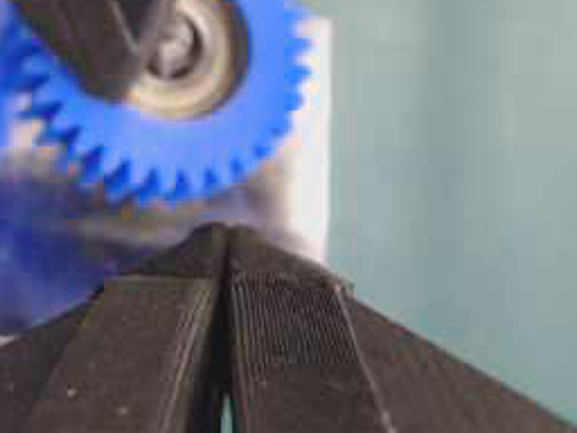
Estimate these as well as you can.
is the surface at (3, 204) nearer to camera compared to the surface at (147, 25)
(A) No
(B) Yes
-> (A) No
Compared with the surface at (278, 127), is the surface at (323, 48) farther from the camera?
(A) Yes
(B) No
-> (A) Yes
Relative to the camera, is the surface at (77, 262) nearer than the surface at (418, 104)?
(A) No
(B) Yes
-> (B) Yes
